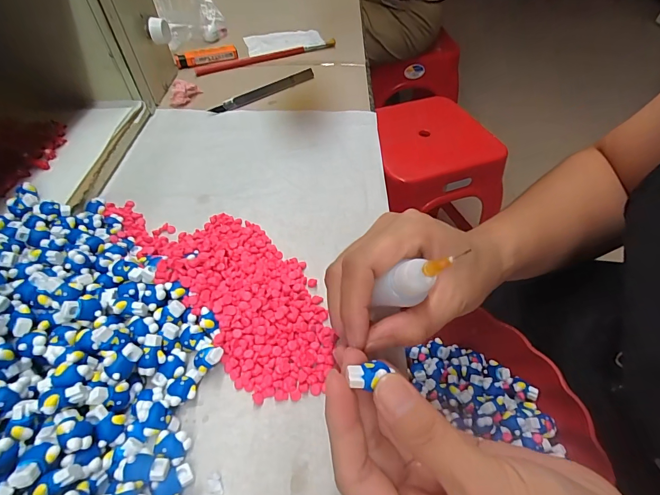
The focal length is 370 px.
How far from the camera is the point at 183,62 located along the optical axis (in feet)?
1.570

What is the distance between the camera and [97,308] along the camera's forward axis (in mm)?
219

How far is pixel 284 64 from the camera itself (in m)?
0.486

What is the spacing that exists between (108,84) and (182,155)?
4.42 inches

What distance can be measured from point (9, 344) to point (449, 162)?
708 mm

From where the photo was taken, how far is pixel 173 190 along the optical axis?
0.327 metres

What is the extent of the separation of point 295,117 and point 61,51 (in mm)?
231

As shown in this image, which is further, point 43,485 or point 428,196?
point 428,196

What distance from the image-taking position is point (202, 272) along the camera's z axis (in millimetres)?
244

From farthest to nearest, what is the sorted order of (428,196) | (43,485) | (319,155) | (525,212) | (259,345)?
(428,196), (319,155), (525,212), (259,345), (43,485)

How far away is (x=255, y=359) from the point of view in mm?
217

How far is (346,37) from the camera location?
92.0 cm

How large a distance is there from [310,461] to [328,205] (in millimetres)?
185

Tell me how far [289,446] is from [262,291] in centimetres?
9.0

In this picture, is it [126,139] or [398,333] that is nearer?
[398,333]

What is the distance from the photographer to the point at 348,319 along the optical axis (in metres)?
0.171

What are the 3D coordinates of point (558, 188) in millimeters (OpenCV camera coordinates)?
(183, -47, 291)

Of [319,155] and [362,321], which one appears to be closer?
[362,321]

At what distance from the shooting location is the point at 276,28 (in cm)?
82.9

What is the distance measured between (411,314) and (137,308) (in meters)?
0.161

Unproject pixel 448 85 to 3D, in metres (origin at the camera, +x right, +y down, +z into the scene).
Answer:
(0.358, -0.489, 1.101)

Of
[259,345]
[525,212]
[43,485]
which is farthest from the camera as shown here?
[525,212]

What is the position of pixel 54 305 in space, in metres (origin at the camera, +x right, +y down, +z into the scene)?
(-0.159, 0.034, 0.214)
